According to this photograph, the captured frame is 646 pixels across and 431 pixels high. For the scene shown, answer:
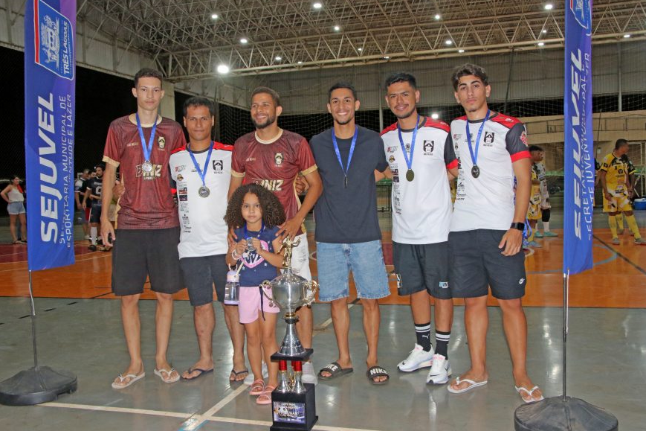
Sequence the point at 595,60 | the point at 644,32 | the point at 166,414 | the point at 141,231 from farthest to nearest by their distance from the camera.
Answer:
the point at 595,60 > the point at 644,32 > the point at 141,231 > the point at 166,414

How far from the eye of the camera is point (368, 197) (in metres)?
3.69

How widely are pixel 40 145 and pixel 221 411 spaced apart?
1.97 metres

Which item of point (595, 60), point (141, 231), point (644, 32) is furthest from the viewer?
point (595, 60)

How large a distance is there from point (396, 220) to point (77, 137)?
18.1 meters

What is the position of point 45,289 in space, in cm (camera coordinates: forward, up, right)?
(721, -93, -349)

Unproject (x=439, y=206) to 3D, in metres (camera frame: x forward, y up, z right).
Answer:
(3.62, 0.06, 0.73)

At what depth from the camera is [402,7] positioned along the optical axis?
2121 centimetres

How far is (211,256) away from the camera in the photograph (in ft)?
12.4

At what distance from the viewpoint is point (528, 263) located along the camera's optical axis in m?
8.29

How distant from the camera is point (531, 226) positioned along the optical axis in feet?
34.6

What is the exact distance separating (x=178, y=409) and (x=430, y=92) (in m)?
24.1

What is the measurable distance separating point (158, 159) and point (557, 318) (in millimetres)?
3570

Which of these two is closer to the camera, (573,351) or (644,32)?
(573,351)

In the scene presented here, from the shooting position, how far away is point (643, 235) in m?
11.5

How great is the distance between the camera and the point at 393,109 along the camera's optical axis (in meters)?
3.77

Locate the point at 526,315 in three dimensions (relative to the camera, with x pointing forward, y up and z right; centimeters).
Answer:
(510, -89, 180)

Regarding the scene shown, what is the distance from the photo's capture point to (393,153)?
12.3 ft

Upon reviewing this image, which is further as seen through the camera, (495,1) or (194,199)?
(495,1)

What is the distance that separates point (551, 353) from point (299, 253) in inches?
75.7

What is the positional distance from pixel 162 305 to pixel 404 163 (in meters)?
1.86

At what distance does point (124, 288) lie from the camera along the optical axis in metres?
3.74

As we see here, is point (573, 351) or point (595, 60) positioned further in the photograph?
point (595, 60)
